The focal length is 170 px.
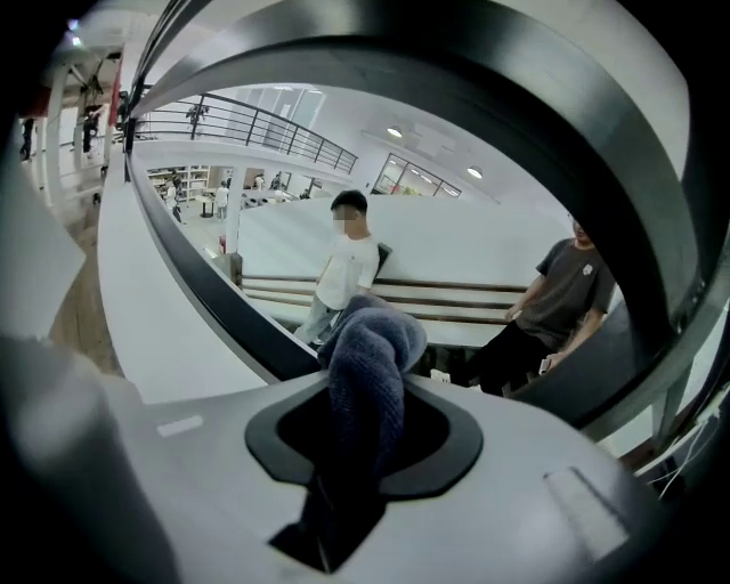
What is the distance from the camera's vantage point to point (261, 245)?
2155 millimetres

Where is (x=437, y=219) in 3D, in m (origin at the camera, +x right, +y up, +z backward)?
(0.565, 0.583, -1.343)

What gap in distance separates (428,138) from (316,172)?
3707 mm

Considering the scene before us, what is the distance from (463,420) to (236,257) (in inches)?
128.10

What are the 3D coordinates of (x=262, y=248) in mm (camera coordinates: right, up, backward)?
(-1495, 572, -2160)

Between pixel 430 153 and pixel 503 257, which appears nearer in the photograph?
pixel 503 257

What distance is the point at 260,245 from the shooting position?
2164 mm

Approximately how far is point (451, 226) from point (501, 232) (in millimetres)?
429

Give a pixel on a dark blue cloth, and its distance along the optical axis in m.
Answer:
[366, 366], 0.076 m

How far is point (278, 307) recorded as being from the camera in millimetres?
2457

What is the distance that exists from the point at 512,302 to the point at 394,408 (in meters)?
1.779

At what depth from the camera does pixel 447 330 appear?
160.3cm

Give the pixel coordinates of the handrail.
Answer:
(217, 299)

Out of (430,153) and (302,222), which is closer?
(302,222)

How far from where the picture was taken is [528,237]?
1.112 meters

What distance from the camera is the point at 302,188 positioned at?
8.115 meters

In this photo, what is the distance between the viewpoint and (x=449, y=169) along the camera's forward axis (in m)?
5.581

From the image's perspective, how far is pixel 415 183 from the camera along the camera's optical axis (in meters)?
6.566
